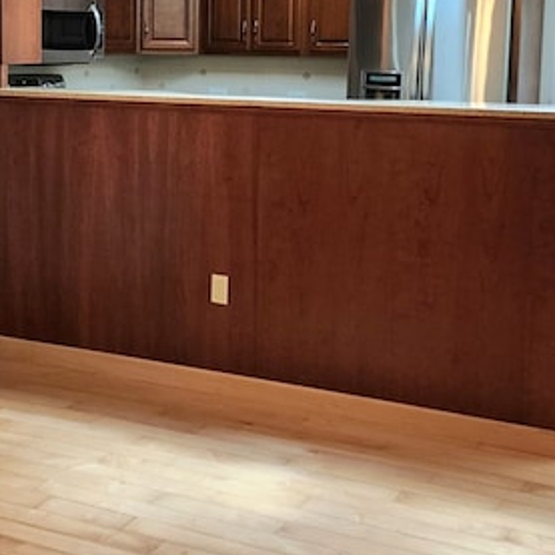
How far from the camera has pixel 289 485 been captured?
3456mm

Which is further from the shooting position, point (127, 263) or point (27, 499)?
point (127, 263)

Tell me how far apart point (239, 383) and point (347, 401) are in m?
0.43

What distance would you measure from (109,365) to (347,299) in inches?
41.3

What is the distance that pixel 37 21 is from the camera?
179 inches

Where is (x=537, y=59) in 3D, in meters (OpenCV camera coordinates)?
(1.40, -1.18, 6.07)

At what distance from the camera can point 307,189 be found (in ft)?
13.2

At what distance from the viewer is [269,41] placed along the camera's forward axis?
6.36 meters

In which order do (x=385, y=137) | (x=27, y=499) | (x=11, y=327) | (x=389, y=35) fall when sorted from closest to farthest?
(x=27, y=499) < (x=385, y=137) < (x=11, y=327) < (x=389, y=35)

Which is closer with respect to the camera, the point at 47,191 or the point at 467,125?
the point at 467,125

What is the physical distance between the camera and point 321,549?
3.03m

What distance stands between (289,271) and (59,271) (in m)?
1.01

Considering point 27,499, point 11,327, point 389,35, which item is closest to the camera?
point 27,499

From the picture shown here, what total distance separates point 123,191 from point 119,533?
1646mm

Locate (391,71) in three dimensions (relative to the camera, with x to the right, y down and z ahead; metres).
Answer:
(0.60, -1.09, 5.87)

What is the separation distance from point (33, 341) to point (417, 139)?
6.01ft

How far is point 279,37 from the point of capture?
6.33 m

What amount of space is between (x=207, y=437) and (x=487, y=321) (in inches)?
40.2

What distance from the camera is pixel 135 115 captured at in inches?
167

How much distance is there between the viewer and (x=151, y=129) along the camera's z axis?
4.24 m

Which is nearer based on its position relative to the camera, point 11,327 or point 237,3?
point 11,327

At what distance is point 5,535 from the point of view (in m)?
3.01

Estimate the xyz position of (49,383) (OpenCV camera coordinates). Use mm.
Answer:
(-897, 416, 4372)
